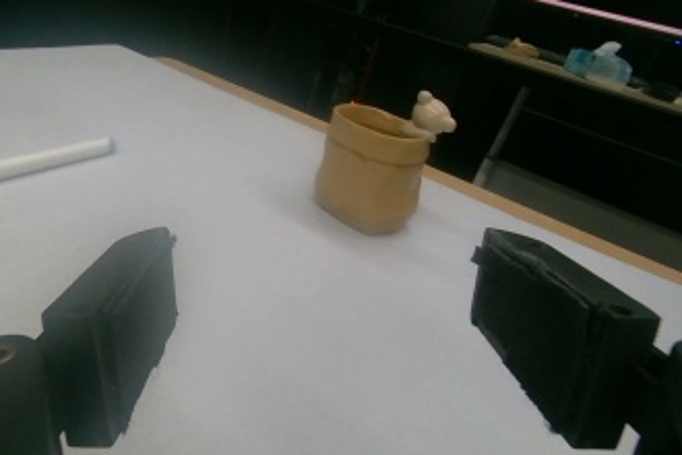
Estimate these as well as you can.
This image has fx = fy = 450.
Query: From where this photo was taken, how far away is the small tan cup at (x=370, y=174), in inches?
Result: 12.8 in.
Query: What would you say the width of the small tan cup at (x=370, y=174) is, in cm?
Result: 7.7 cm.
